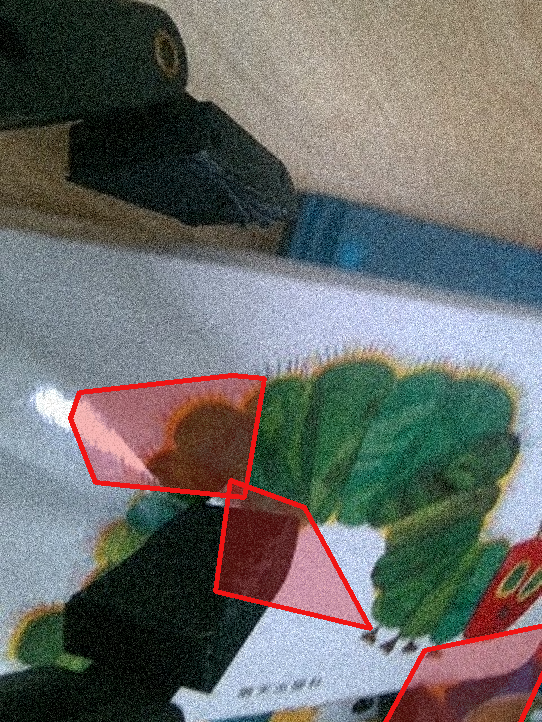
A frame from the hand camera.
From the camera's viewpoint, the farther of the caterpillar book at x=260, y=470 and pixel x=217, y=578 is the caterpillar book at x=260, y=470.
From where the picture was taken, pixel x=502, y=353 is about 10.2 centimetres away.
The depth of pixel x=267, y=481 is 9.9 centimetres.
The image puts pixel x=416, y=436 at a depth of 10.4 centimetres.
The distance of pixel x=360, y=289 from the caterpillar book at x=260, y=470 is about 4.0 centimetres.
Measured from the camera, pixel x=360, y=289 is 8.7 centimetres away.
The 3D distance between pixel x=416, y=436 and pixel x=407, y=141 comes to 7.9 centimetres.
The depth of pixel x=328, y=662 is 14.6 centimetres.
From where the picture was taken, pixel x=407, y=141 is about 12.8 centimetres away.
